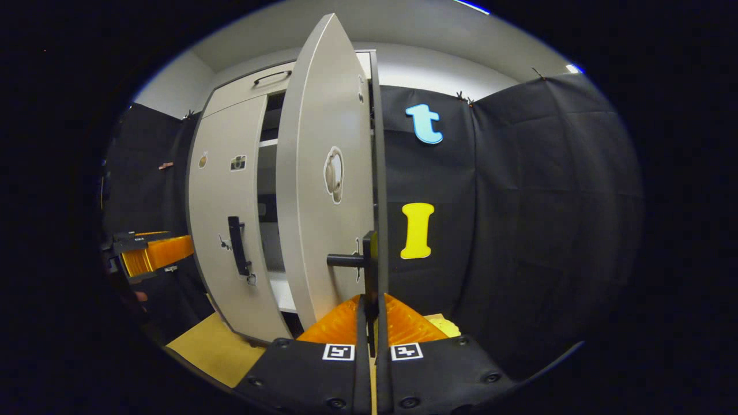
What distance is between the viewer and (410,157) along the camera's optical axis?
24.79 inches

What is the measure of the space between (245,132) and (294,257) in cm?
30.2

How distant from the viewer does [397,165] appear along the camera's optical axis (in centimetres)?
63.1

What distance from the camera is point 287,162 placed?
0.085 metres

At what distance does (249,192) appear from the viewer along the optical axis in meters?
0.231

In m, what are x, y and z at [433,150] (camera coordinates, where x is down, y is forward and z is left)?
(-0.335, 0.630, -0.265)

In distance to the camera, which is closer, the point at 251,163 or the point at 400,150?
the point at 251,163

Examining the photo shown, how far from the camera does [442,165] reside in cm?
64.5

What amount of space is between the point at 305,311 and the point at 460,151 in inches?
32.56

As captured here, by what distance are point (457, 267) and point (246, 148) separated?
3.046 feet

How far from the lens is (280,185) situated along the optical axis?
0.284 feet

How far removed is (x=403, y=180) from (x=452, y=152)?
28.9cm

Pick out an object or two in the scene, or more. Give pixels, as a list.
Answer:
- wooden floor (213, 349)

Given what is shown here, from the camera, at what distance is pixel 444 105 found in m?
0.590

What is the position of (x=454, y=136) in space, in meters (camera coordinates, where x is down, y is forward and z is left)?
(-0.435, 0.625, -0.384)

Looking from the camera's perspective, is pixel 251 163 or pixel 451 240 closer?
pixel 251 163

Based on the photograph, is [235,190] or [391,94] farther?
[391,94]

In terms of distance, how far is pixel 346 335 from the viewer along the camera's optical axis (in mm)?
77
